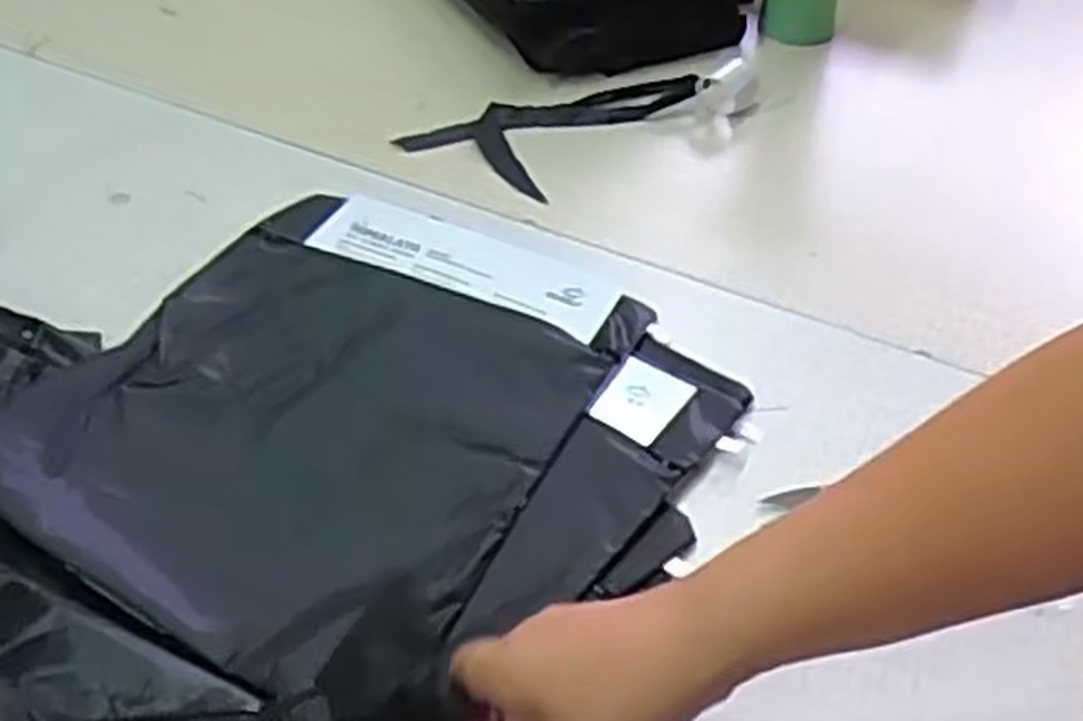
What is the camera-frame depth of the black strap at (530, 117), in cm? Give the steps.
Edges: (392, 142), (695, 97)
Real size across the view ≈ 25.1 cm
Size in pixels = √((695 - 392)² + (142 - 97)²) = 306 px
Focal length ≈ 1070 px
Depth = focal length × real size / size in pixels = 1070 × 25.1 / 306 = 87.8 cm
